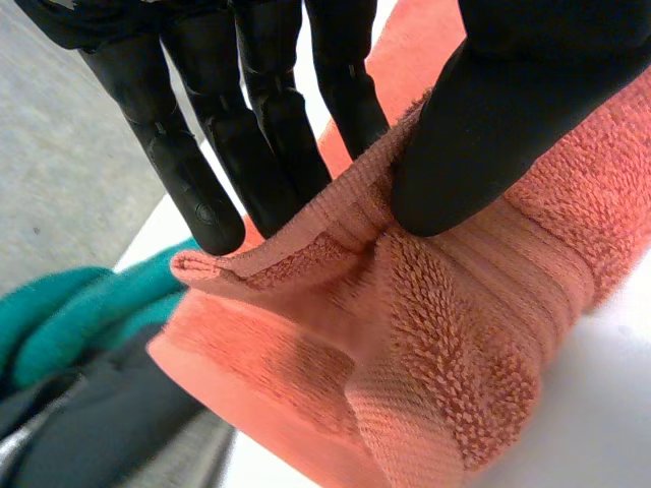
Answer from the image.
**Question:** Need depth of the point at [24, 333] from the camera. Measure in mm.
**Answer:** 328 millimetres

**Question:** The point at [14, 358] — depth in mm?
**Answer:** 319 millimetres

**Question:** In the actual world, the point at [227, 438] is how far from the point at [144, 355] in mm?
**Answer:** 77 millimetres

